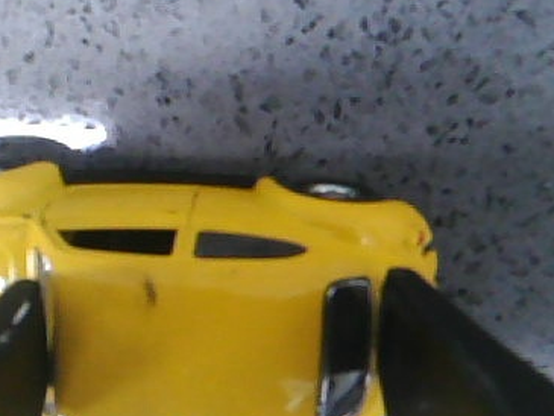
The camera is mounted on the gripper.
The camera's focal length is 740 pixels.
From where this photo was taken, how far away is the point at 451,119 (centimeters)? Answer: About 14.3 centimeters.
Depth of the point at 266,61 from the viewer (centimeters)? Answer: I'd say 14.0 centimeters.
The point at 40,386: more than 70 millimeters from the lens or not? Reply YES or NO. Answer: YES
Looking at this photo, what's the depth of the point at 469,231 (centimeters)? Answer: 14.9 centimeters or so.
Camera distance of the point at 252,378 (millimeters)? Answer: 115 millimeters from the camera.
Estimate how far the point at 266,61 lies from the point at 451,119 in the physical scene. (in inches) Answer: I get 1.4 inches.
